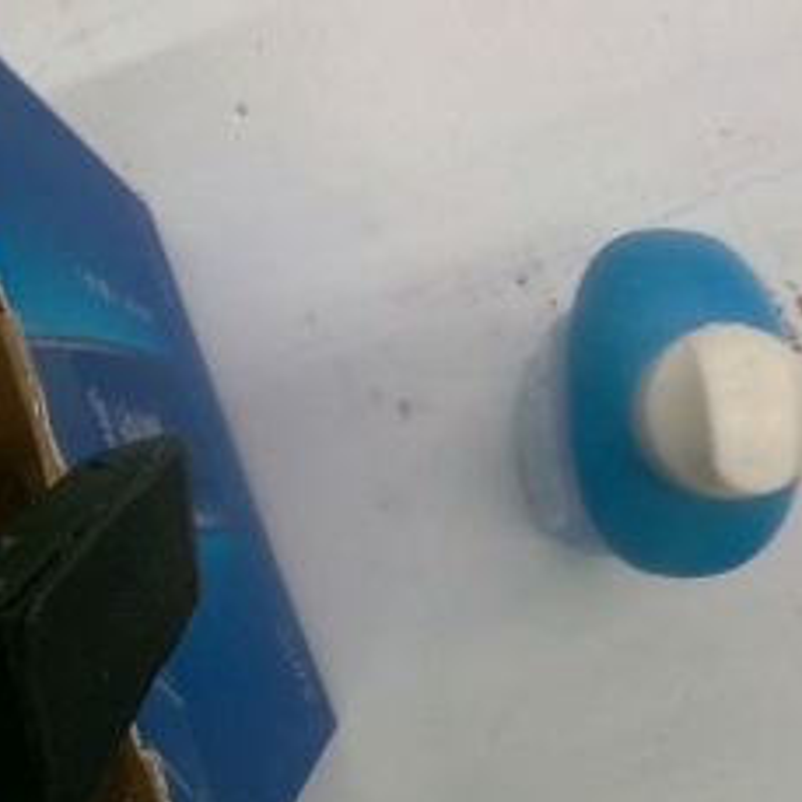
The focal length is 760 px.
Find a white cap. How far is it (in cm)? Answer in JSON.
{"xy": [726, 397], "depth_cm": 13.4}
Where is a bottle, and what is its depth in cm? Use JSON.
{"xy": [663, 397], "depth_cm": 14.2}
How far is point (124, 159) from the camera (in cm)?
34.4
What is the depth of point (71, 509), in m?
0.08
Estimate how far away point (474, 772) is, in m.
0.32
